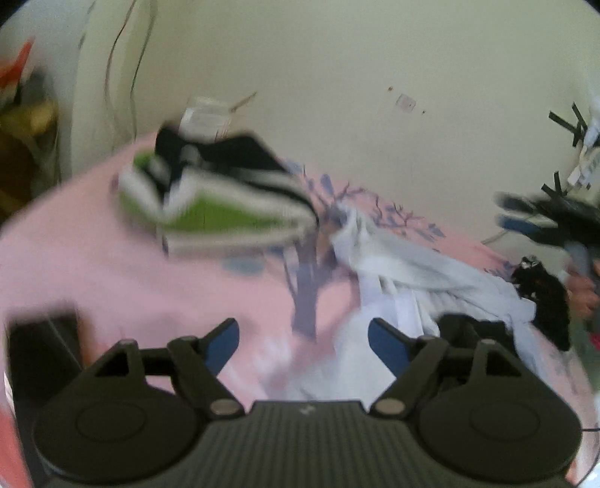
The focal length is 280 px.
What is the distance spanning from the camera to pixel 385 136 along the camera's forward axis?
490mm

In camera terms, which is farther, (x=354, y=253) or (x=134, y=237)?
(x=354, y=253)

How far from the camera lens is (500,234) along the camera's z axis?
60.2 centimetres

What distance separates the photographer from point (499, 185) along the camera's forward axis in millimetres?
524

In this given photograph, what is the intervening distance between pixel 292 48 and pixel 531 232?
46.9 centimetres

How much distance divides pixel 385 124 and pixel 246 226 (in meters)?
0.366

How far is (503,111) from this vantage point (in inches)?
16.46

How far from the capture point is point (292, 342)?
9.23 inches

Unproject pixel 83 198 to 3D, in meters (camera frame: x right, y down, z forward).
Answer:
(-0.270, -0.072, 0.251)

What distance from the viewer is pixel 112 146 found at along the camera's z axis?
467 mm

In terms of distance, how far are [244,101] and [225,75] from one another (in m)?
0.066

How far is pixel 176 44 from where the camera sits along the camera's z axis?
372 mm

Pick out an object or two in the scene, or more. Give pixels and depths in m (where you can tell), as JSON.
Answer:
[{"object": "striped garment", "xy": [225, 195], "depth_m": 0.230}, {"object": "pink sheet", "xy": [94, 270], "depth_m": 0.199}, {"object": "white garment", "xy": [404, 270]}]

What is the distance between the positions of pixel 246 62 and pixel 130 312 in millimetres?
451

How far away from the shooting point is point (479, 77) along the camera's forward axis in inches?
15.12

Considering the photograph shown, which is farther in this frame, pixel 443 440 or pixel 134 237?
pixel 134 237

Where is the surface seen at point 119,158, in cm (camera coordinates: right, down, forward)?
(-28.4, -15.0, 33.4)

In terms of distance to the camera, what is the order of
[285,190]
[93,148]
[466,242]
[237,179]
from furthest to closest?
[466,242] → [93,148] → [285,190] → [237,179]
